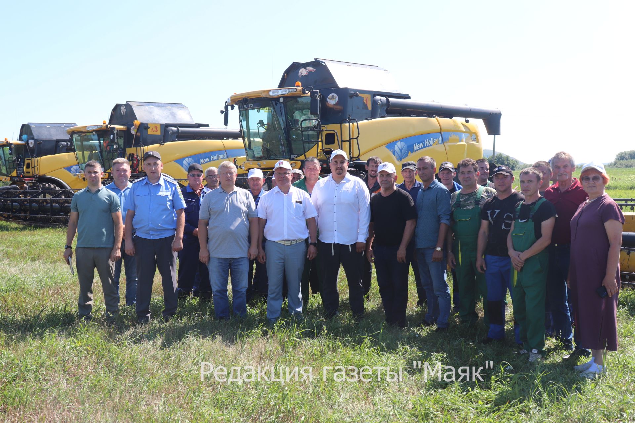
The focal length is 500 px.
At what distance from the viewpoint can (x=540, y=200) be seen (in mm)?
4410

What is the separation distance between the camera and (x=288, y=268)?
17.3 feet

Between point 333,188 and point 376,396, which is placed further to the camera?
point 333,188

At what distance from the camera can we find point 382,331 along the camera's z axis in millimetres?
4934

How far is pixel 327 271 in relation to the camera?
536 cm

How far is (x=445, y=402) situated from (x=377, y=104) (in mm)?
8629

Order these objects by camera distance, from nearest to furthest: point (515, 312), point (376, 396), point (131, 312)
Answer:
point (376, 396) → point (515, 312) → point (131, 312)

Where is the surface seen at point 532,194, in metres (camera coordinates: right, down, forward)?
(1.91, -0.15, 4.43)

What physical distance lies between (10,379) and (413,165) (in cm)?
418

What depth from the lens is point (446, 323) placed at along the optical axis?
514 cm

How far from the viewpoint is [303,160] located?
400 inches

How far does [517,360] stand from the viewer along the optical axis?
14.4 feet

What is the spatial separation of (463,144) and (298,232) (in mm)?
8613

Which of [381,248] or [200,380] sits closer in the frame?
[200,380]

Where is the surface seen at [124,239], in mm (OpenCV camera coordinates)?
(-2160, 313, 5609)

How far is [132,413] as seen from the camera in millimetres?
3291

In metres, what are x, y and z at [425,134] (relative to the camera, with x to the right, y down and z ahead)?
(2.51, -1.78, 11.63)

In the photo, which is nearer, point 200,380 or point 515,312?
point 200,380

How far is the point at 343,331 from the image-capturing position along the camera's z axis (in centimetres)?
504

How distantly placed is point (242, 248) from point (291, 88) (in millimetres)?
5310

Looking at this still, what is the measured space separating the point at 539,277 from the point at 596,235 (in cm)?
61

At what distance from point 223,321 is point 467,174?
2900mm

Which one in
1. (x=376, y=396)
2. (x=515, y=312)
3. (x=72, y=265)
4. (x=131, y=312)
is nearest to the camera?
(x=376, y=396)
